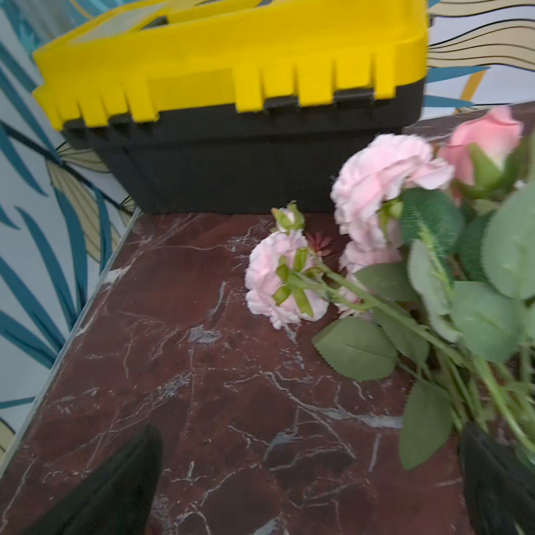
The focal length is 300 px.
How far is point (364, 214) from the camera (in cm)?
18.6
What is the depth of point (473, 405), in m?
0.19
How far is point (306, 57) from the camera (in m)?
0.21
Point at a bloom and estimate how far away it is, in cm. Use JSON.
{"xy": [494, 132], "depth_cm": 21.4}
